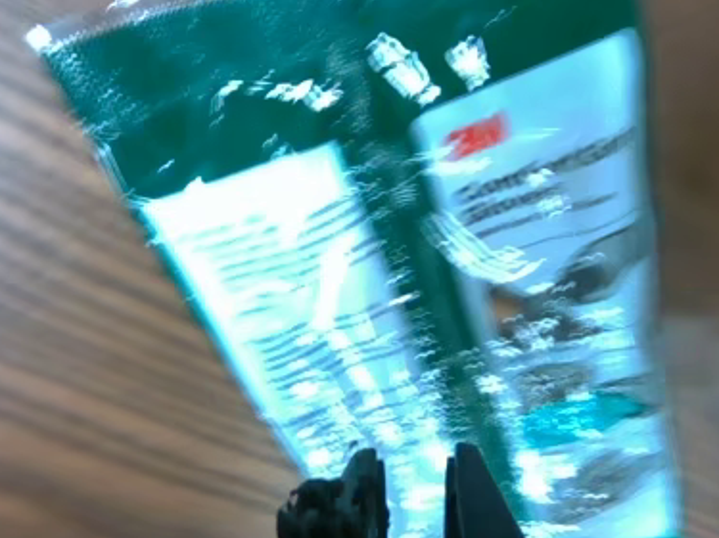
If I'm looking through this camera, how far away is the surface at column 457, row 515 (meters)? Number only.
0.075
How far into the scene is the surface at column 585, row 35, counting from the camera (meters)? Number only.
0.148
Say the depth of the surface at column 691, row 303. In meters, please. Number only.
0.212
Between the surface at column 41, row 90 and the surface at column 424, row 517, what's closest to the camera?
surface at column 41, row 90
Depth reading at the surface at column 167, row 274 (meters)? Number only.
0.177
